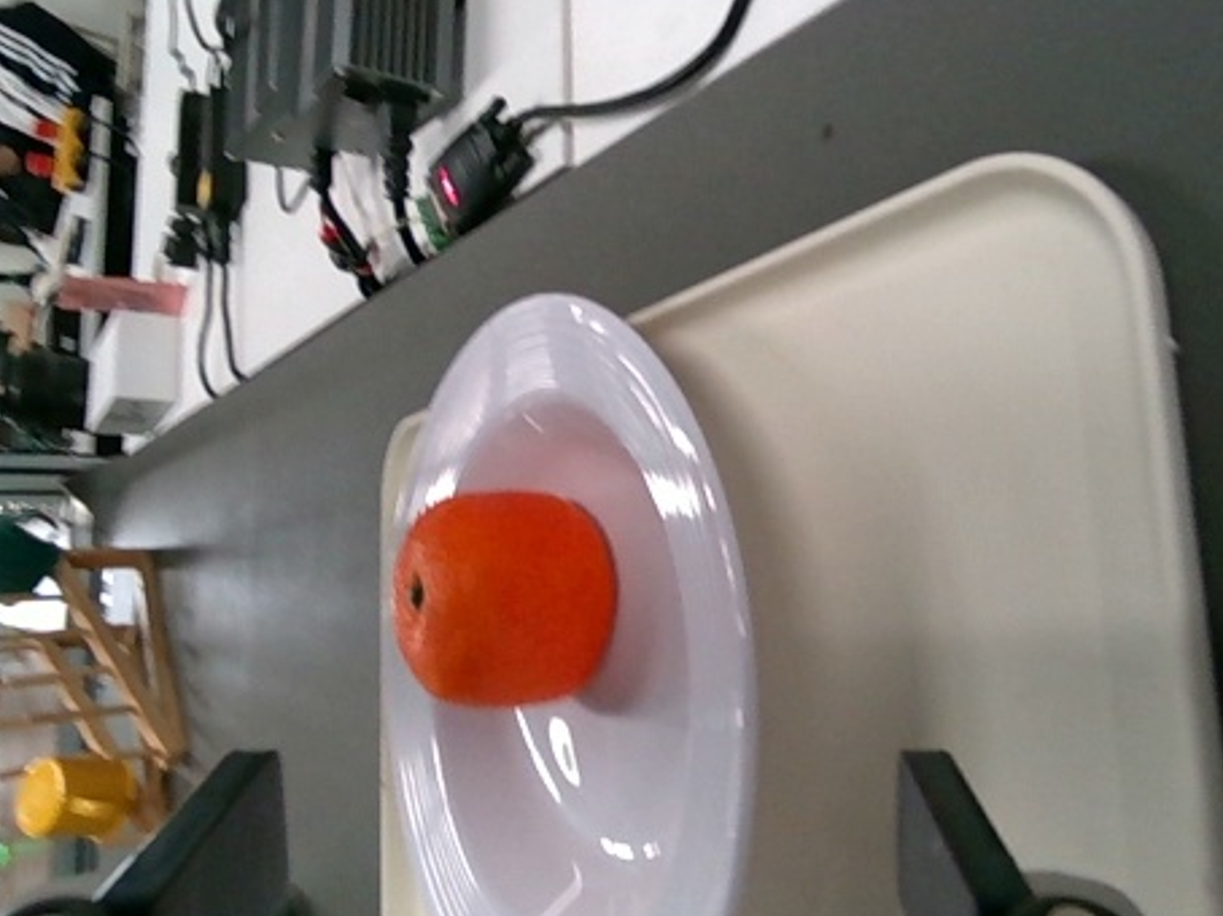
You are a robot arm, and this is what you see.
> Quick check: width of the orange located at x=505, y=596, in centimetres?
6.6 centimetres.
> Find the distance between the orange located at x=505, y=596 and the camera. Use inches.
11.7 inches.
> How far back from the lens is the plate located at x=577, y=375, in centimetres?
31.0 centimetres.
